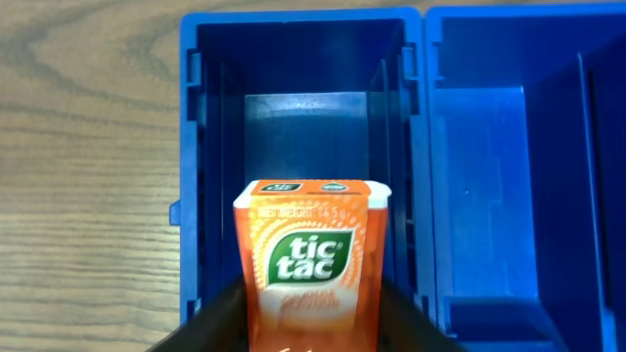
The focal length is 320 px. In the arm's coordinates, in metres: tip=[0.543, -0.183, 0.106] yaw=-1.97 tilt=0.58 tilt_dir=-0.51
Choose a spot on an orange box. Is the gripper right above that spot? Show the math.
Orange box: at (311, 221)
Going straight down, the gripper lands at: (306, 294)
Gap right in the picture: about 0.000 m
Gap up in the picture: about 0.023 m
Picture right, in the arm's axes = (cos(yaw), sin(yaw)) = (cos(-1.97), sin(-1.97)) = (-0.389, -0.921)
Picture up, in the arm's axes = (-sin(yaw), cos(yaw)) = (0.921, -0.389)
Move = gap right * picture right + gap up * picture up = 0.000 * (-0.389, -0.921) + 0.023 * (0.921, -0.389) = (0.021, -0.009) m
Target = tip + move = (0.543, -0.183) + (0.021, -0.009) = (0.564, -0.192) m
Length of the move = sqrt(0.021^2 + (-0.009)^2) = 0.023 m
Lined up (within 0.02 m)? 0.023 >= 0.02, so no
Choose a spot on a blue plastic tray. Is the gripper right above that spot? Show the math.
Blue plastic tray: at (464, 111)
Going straight down, the gripper lands at: (306, 294)
Gap right in the picture: about 0.104 m
Gap up in the picture: about 0.091 m
Picture right, in the arm's axes = (cos(yaw), sin(yaw)) = (cos(-1.97), sin(-1.97)) = (-0.389, -0.921)
Picture up, in the arm's axes = (-sin(yaw), cos(yaw)) = (0.921, -0.389)
Move = gap right * picture right + gap up * picture up = 0.104 * (-0.389, -0.921) + 0.091 * (0.921, -0.389) = (0.043, -0.131) m
Target = tip + move = (0.543, -0.183) + (0.043, -0.131) = (0.586, -0.314) m
Length of the move = sqrt(0.043^2 + (-0.131)^2) = 0.138 m
Lined up (within 0.02 m)? 0.138 >= 0.02, so no
